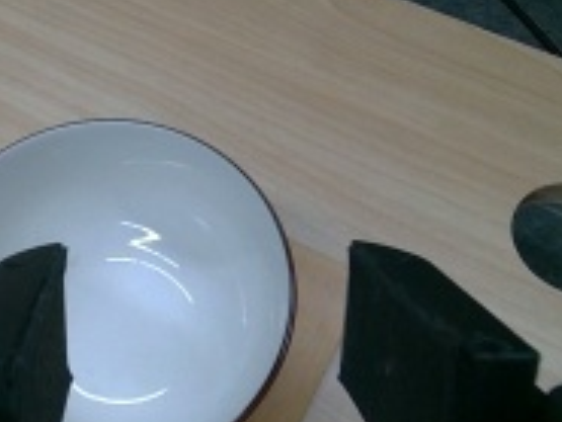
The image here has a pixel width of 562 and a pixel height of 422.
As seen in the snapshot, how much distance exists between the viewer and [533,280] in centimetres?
28.4

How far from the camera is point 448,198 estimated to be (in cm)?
29.7

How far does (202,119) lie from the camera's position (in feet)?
0.99

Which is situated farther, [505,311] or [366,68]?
[366,68]

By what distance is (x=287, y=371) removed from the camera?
0.828 ft

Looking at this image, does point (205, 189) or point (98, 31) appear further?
point (98, 31)

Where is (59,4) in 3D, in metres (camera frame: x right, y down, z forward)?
(-0.112, -0.105, 0.326)

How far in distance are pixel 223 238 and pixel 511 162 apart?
0.495ft

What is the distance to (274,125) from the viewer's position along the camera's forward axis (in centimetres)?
30.5

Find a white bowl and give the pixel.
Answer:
(113,280)

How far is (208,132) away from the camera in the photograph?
0.985ft

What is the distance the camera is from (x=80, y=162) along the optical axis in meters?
0.21

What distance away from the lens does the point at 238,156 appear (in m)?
0.30

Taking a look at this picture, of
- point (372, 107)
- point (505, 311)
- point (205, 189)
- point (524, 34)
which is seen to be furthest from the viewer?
point (524, 34)

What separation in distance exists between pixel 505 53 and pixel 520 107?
0.03 meters

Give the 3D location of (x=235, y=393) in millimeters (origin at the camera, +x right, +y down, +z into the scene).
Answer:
(-13, 53, 189)

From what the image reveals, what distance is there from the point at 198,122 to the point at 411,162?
3.72 inches

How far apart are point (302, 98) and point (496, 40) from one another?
3.84 inches
